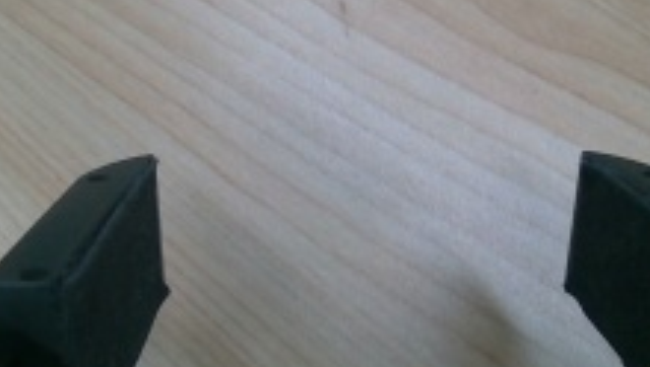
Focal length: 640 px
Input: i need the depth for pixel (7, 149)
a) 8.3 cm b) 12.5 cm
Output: b)
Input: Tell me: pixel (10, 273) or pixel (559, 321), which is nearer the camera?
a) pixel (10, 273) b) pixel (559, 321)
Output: a)
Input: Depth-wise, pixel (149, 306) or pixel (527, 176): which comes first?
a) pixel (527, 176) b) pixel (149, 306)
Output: b)
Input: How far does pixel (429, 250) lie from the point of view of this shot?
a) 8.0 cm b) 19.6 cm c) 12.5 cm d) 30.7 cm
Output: c)
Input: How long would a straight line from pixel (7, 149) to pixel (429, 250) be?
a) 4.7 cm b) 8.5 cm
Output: b)
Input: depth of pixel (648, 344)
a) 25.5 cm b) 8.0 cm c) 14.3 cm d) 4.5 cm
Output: b)
